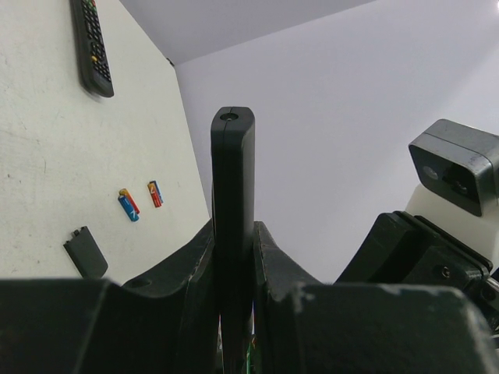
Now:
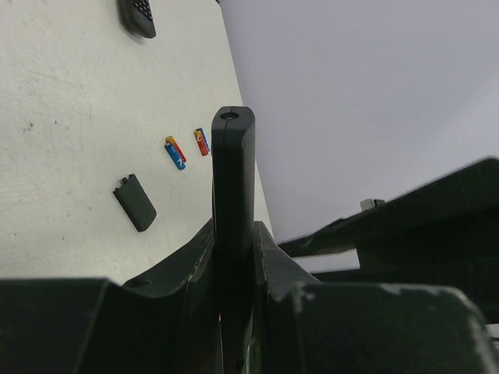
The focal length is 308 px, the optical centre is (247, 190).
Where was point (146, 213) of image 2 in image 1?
[97, 266]
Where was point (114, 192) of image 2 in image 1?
[64, 245]
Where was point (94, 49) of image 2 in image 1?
[53, 106]
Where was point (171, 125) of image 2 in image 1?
[126, 177]
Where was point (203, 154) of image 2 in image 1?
[156, 206]
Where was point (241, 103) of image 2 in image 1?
[194, 156]
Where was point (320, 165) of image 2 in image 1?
[269, 215]
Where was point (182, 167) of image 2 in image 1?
[136, 218]
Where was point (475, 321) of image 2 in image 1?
on the gripper
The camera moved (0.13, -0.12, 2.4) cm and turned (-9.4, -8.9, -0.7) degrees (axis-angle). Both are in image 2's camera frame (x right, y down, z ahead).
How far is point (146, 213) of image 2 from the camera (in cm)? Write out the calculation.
Same point in image 1: (97, 266)
Lens distortion: small
Without the rotation = (97, 266) rotated by (9.4, 8.9, 0.7) degrees = (155, 210)
Disparity in x = 155 - 146 = 9 px, too small to triangulate
Depth by eye ≈ 34.3 cm
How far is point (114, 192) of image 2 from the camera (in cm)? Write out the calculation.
Same point in image 1: (64, 245)
Lens distortion: small
Without the rotation = (64, 245) rotated by (9.4, 8.9, 0.7) degrees = (125, 190)
Disparity in x = 125 - 114 = 11 px
Pixels from centre = 125 - 247 = -122 px
Depth = (focal length · move right - pixels from centre · move ahead) / disparity = (308 · 0.13 - (-122) · 2.4) / 11 = (40.04 - (-292.8)) / 11 = 332.84 / 11 = 30.3 cm
